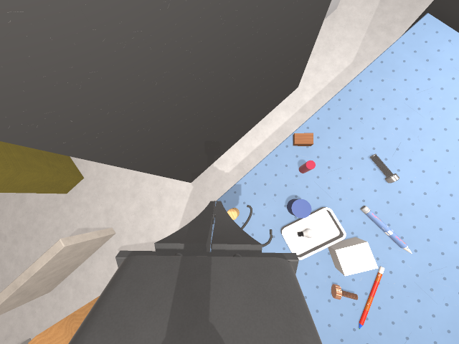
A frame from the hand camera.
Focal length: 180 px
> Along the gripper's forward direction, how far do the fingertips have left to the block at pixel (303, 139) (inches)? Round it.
12 inches
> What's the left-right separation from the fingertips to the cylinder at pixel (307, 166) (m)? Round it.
right 0.19 meters
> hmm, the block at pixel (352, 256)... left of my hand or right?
right
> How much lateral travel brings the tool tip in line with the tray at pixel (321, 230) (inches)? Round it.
right 10 inches
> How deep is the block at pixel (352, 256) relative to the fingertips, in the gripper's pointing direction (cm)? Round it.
14 centimeters
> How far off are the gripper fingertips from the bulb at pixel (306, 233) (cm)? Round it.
35 centimeters
